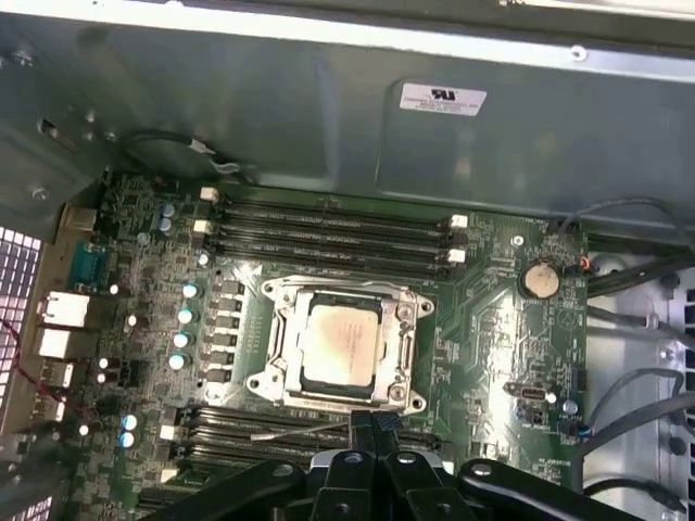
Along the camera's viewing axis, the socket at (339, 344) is twenty-five centimetres out.
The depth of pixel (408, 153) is twenty-one centimetres.
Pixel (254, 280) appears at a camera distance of twenty-six centimetres.
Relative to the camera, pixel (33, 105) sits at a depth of seventeen centimetres.
